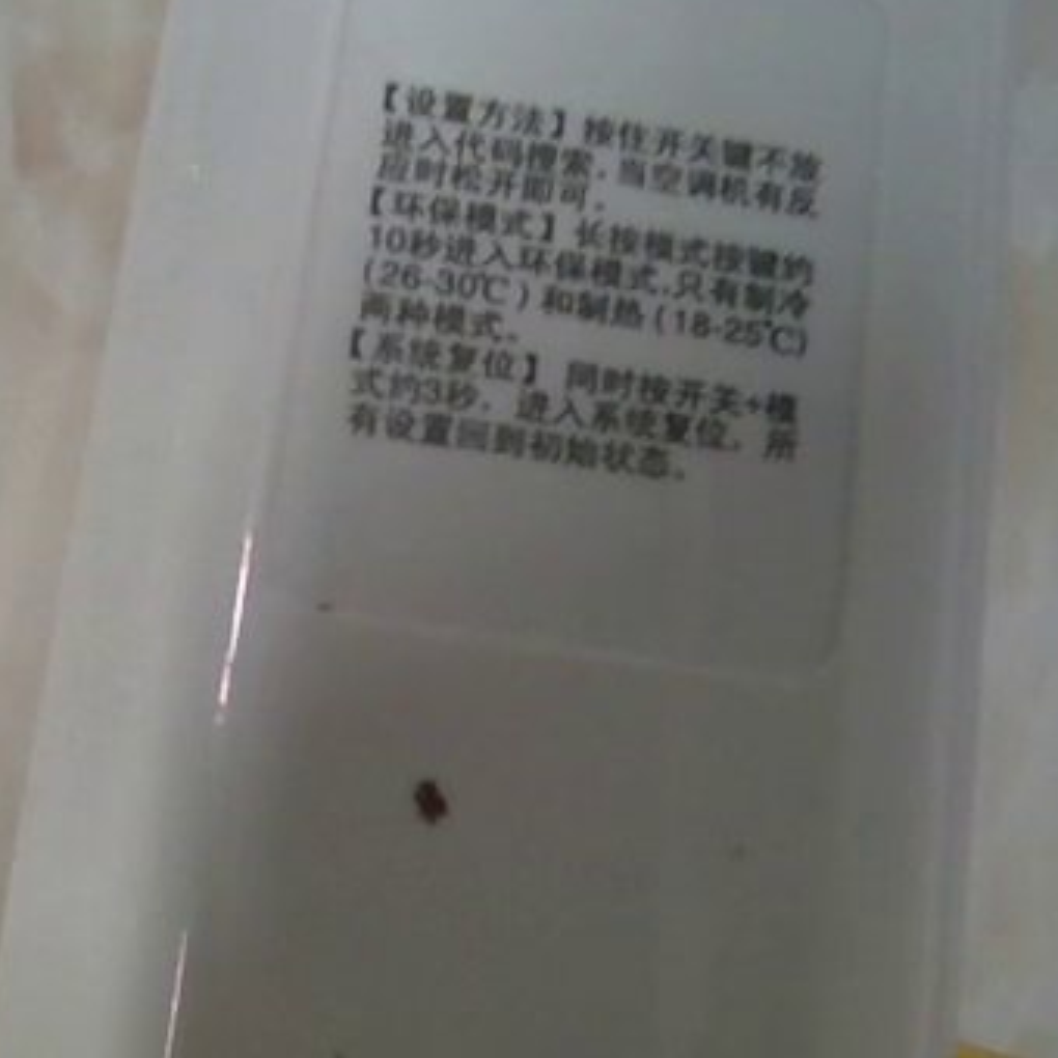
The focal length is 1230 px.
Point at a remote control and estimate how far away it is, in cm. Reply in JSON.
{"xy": [549, 490], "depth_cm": 6.8}
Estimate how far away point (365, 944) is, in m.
0.07
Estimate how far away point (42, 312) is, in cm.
11.5
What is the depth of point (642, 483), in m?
0.07
